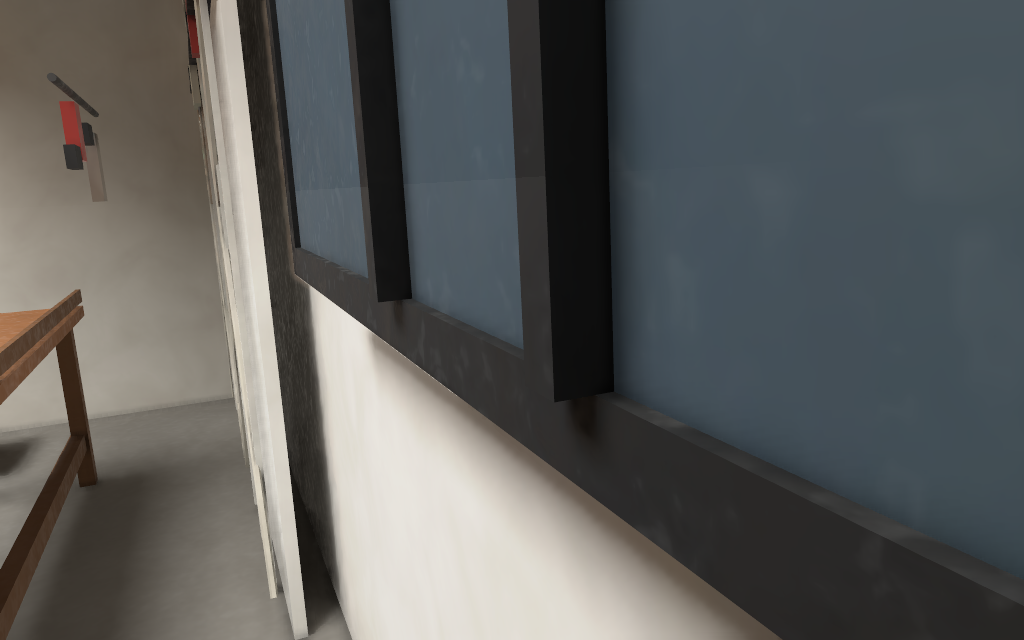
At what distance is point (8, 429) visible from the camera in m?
4.41

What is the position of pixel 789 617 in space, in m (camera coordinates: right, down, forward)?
(0.085, 0.091, 0.220)

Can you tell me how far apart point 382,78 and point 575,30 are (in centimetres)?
33.1

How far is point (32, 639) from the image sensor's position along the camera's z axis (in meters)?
2.28

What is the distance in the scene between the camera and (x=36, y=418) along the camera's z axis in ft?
14.63

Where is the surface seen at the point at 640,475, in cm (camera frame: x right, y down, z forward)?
(5.2, 6.3, 29.1)

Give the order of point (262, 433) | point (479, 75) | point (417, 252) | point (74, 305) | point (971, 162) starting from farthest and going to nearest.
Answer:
point (74, 305), point (262, 433), point (417, 252), point (479, 75), point (971, 162)

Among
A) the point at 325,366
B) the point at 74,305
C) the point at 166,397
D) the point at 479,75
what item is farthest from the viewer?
the point at 166,397

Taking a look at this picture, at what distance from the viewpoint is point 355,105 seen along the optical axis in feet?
1.96

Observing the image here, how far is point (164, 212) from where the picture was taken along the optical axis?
4.57 m

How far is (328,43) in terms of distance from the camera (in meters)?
0.82

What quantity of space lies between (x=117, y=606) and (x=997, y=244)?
2.88 meters

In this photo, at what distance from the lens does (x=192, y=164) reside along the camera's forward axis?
15.058 feet

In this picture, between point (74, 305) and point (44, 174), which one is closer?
point (74, 305)

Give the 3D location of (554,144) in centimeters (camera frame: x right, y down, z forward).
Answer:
(1.7, -7.1, 29.2)

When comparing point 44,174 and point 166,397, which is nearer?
point 44,174

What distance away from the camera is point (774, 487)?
22.0 cm

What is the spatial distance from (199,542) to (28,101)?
2.98 metres

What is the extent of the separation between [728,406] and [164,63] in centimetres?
500.9

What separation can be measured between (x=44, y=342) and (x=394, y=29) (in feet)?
8.54

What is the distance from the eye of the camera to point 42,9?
4157 mm

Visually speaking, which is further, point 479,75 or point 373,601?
point 373,601

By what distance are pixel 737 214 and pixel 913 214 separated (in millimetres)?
64
